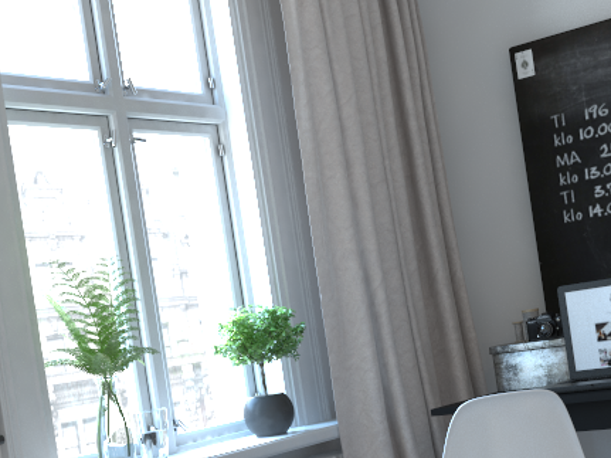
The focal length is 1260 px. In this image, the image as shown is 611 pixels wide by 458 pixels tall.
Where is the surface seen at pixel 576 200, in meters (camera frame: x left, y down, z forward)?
(-0.90, -0.09, 4.35)

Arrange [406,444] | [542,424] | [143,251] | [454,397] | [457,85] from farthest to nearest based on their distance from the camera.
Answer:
[457,85], [454,397], [406,444], [143,251], [542,424]

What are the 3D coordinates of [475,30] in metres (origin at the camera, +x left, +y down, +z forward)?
(-0.59, -0.69, 4.61)

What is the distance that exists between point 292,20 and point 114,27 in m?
0.56

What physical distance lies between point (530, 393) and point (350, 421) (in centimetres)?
90

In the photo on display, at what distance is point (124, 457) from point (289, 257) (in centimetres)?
114

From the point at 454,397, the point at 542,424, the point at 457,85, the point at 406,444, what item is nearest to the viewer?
the point at 542,424

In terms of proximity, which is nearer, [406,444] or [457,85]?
[406,444]

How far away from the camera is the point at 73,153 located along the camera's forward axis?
356 cm

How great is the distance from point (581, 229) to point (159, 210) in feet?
4.78

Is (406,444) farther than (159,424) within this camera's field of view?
Yes

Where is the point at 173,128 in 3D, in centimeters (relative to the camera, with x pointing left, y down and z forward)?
(41, -31, 392)

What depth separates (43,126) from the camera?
345 centimetres

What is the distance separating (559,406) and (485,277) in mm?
1456

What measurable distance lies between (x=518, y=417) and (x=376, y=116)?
4.69 ft

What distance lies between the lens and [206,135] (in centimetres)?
405

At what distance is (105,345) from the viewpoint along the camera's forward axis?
3218mm

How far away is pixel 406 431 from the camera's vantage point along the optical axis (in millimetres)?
3967

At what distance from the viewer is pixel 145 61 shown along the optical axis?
3899 millimetres

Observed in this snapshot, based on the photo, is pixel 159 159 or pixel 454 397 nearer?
pixel 159 159

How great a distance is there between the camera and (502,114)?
4.56m

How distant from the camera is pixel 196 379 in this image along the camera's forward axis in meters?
3.83

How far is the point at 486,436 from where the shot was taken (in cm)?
315
